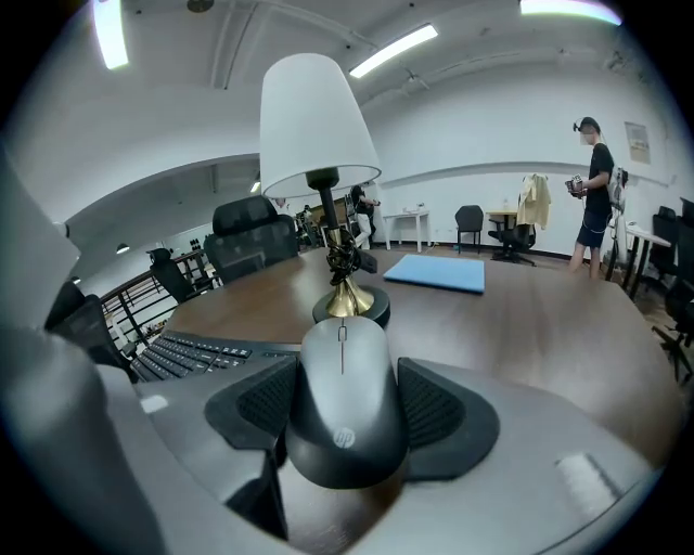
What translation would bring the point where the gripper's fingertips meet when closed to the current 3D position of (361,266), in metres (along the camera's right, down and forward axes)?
(0.029, -0.071, 0.146)

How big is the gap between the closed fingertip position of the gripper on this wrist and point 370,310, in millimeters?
144

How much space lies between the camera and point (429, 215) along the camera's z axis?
10.744 feet

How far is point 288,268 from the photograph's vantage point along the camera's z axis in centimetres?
68.5

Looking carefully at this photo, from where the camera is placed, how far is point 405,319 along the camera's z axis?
0.795 ft

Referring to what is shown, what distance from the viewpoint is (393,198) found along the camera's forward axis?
12.085 feet

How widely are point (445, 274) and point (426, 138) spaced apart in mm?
3657

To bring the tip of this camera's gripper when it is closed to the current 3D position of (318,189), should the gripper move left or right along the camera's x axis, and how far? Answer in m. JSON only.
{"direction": "left", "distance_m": 0.032}

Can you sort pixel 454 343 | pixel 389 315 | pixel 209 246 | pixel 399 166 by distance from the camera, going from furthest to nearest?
pixel 399 166, pixel 209 246, pixel 389 315, pixel 454 343

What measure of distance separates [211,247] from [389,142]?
3945 millimetres

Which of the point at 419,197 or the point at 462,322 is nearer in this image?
the point at 462,322

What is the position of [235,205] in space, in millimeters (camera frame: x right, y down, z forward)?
(-612, -398, 756)

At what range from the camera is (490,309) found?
207mm

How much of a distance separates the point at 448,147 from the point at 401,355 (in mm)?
3704

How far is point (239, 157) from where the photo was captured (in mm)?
1868

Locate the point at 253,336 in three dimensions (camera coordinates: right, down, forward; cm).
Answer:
(-17.4, 10.9, 26.9)

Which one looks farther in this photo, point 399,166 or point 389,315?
point 399,166

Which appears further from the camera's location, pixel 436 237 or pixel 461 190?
pixel 436 237

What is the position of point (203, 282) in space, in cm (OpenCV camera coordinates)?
(-172.3, 5.6, 158.9)

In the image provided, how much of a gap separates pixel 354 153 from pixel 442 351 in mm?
238

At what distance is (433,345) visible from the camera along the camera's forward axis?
184mm

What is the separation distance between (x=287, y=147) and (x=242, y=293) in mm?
516

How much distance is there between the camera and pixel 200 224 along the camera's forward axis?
14.203 feet

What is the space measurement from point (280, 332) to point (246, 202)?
850mm

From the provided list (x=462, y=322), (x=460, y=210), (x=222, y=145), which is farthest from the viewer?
(x=460, y=210)

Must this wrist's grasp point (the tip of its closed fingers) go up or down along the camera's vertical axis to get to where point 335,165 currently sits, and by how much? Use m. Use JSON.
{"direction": "up", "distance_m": 0.156}

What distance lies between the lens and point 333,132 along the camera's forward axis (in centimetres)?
12.6
